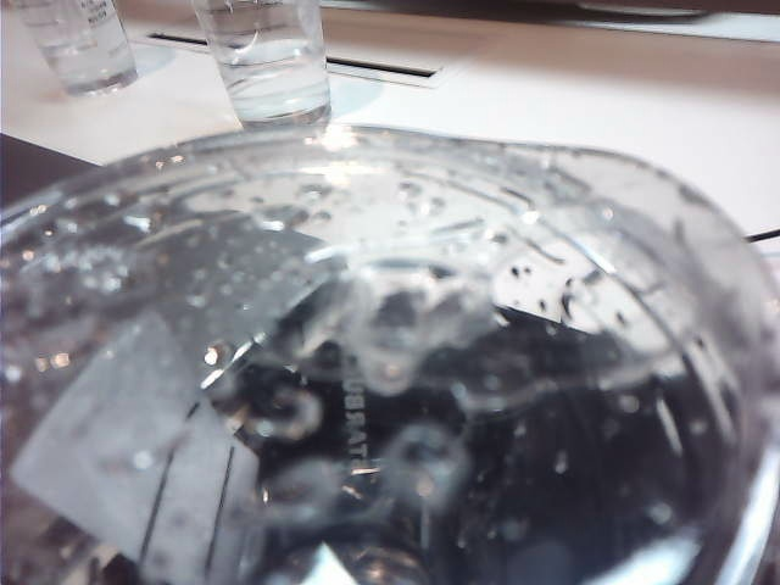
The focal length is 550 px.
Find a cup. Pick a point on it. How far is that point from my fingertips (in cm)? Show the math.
Where the fingertips would meet: pixel (345, 506), depth ≈ 9.6 cm
Cup: pixel (266, 45), depth ≈ 33.1 cm
Ahead = object depth - fingertip depth = 33.1 - 9.6 = 23.5 cm
Right of the fingertips ≈ -6.9 cm
Down from the fingertips ≈ -18.3 cm
Total distance = sqrt(ahead^2 + right^2 + down^2) = sqrt(23.5^2 + (-6.9)^2 + (-18.3)^2) = 30.6 cm
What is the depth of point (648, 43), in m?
0.43
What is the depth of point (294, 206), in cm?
26.2
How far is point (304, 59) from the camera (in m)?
0.35
